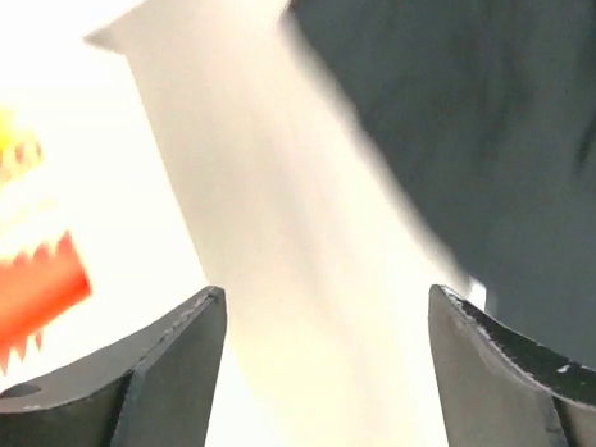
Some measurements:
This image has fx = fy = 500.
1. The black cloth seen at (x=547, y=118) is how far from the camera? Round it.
About 29 cm from the camera.
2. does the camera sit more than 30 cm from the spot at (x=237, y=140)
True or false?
True.
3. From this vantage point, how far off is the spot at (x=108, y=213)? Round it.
Depth: 31 cm.
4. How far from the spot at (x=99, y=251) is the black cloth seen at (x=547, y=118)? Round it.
About 28 cm, straight-line.
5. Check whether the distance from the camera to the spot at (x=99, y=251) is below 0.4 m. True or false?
True.
